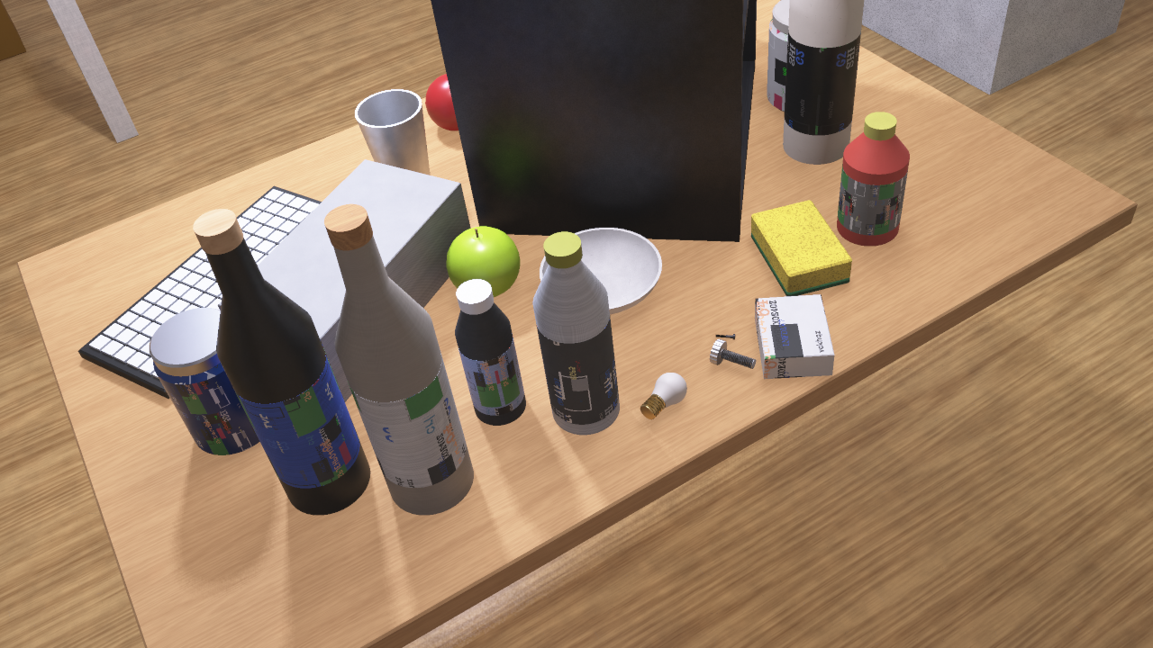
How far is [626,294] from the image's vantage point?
107.1 cm

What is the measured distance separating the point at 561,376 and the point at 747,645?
80.4cm

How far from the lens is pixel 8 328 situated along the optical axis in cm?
219.9

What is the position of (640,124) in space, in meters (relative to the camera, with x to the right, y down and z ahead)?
(0.063, -0.196, 1.031)

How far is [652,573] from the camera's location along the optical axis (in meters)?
1.631

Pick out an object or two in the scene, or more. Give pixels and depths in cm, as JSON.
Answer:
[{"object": "box", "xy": [794, 337], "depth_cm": 97.2}, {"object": "sponge", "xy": [800, 248], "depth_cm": 105.3}]

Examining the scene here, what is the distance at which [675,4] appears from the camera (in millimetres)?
934

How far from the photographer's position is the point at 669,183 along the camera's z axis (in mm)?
1077

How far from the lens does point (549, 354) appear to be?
889 millimetres

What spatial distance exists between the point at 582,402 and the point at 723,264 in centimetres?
26.5

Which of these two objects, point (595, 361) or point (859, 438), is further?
point (859, 438)

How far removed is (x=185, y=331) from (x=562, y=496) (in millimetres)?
360

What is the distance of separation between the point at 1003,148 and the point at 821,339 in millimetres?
398

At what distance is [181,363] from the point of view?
891mm

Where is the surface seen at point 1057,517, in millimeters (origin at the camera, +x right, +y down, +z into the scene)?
(749, 302, 1629)

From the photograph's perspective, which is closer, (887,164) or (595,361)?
(595,361)

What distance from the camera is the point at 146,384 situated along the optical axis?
1.040m

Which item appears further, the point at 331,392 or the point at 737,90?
the point at 737,90
